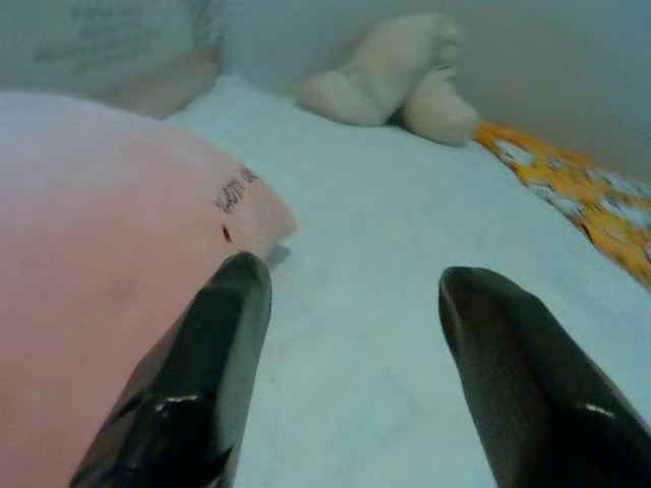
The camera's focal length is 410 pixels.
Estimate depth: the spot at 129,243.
Its depth is about 202 mm.

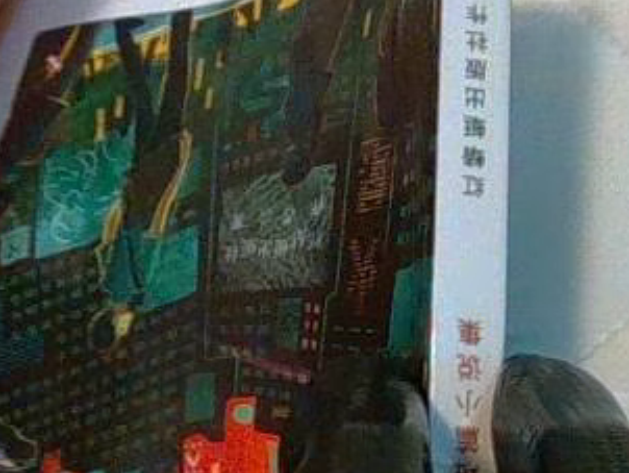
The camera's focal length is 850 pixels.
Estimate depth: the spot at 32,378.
Its depth is about 159 mm.

